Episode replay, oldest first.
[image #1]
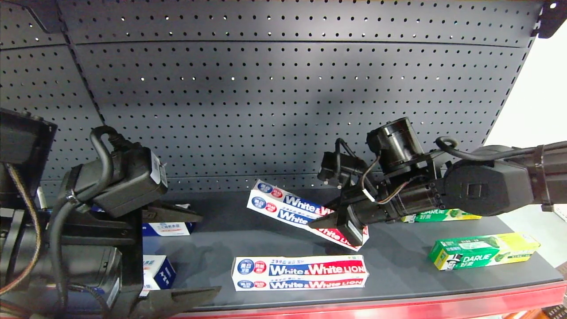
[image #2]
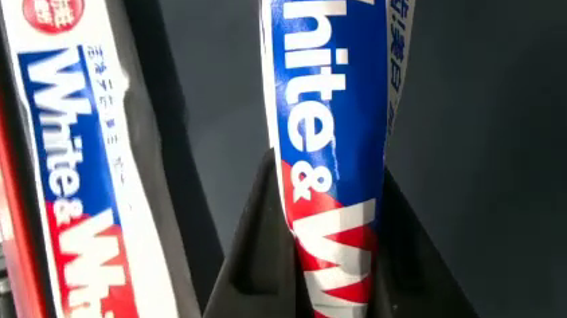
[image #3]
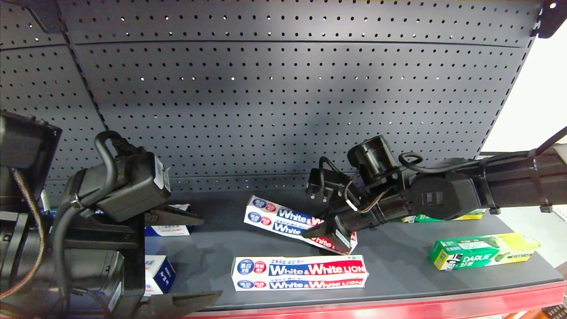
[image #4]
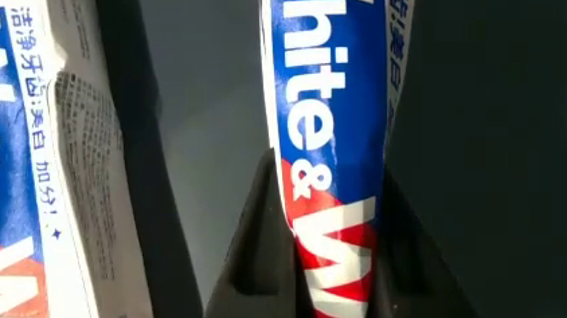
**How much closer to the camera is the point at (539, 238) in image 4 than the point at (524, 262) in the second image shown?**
0.043 metres.

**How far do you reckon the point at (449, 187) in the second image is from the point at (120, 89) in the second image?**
0.165 metres.

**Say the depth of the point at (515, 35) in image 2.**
0.259 metres.

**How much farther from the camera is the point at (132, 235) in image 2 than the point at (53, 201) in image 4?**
0.037 metres.

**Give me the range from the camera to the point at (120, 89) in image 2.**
0.161 metres.

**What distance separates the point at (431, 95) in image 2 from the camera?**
0.243 metres.

